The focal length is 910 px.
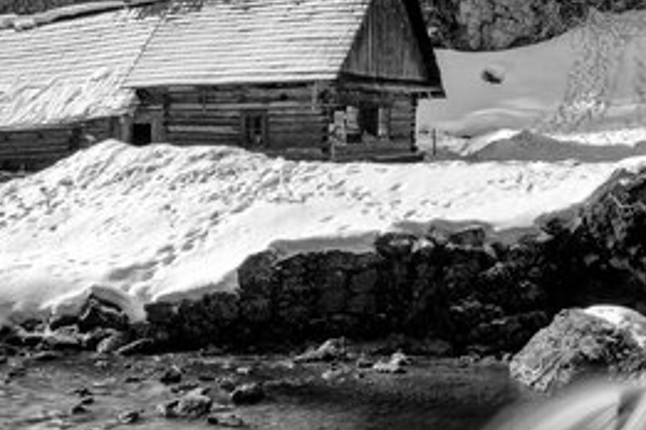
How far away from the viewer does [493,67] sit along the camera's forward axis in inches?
1673

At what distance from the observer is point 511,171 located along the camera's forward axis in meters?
21.4

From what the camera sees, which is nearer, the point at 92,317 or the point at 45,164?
the point at 92,317

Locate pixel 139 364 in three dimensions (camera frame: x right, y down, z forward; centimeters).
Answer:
(-351, 287, 1698)

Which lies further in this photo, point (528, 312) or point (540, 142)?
point (540, 142)

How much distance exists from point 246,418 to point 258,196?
838 centimetres

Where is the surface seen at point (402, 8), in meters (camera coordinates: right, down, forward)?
(2.34, -6.45, 30.31)

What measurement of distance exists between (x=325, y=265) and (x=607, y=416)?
9.17 m

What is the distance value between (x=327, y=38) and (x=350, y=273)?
10612 mm

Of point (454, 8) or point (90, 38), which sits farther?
point (454, 8)

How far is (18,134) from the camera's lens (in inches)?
1298

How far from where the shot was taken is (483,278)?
62.2 ft

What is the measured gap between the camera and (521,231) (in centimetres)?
1932

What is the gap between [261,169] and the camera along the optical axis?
22.4 metres

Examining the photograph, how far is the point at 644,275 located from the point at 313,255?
21.6 feet

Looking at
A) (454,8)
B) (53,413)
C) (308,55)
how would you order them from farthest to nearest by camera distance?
1. (454,8)
2. (308,55)
3. (53,413)

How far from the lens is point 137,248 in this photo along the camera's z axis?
20.2 meters

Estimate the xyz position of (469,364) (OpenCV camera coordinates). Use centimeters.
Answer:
(268, 283, 1747)

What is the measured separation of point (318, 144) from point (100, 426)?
15.6 metres

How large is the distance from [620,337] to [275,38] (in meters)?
15.7

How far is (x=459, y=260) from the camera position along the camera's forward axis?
62.4 ft

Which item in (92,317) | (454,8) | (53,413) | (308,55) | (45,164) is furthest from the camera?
(454,8)

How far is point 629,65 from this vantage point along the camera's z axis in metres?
40.7
